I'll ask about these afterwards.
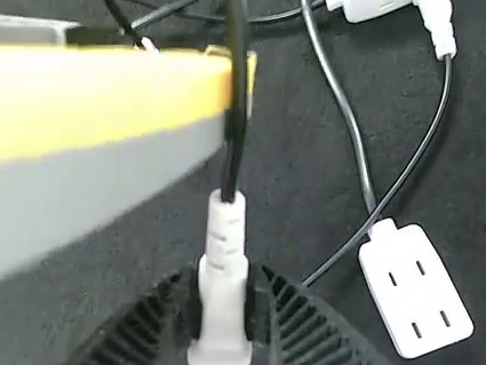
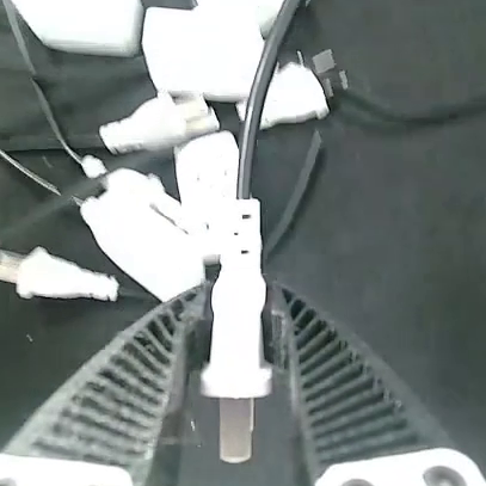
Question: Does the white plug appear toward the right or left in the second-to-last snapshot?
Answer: right

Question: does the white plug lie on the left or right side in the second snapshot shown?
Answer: left

